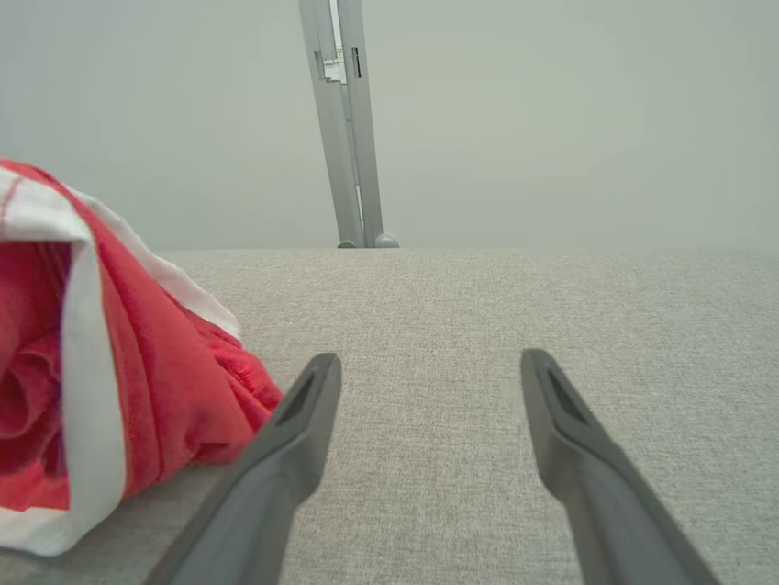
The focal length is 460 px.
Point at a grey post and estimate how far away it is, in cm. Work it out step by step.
Location: (344, 119)
Edge pixels: (320, 128), (372, 120)
Span in pixels = √((372 − 320)² + (128 − 120)²) = 53 px
Actual span ≈ 7.5 cm
Depth = focal length × actual span ÷ span in pixels = 460 × 7.5 ÷ 53 = 65.1 cm
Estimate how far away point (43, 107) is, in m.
0.650
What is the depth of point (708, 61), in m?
0.542
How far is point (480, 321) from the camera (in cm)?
29.2
